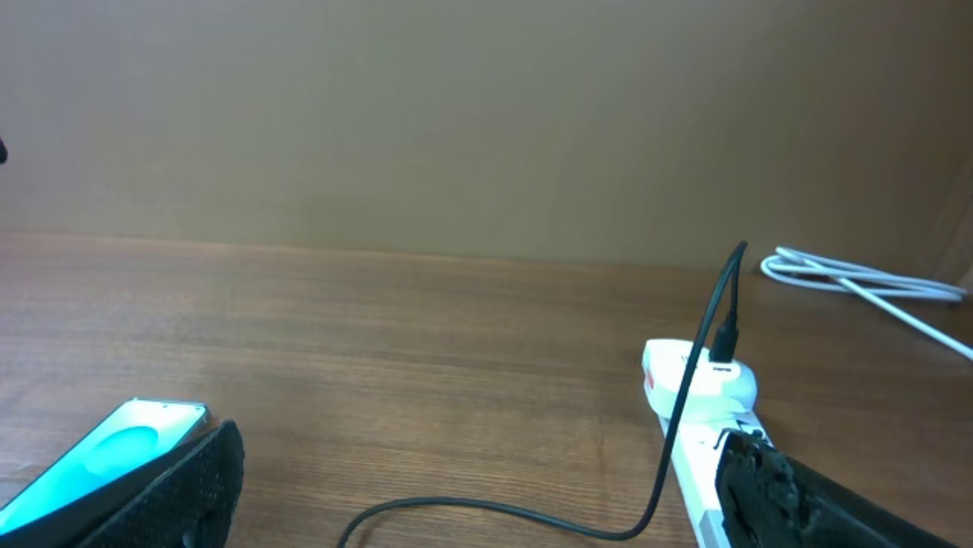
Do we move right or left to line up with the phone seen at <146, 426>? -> left
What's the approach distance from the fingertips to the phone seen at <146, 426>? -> around 19.2cm
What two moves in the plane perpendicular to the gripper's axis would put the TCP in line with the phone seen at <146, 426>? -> left: 23.5cm and down: 16.8cm
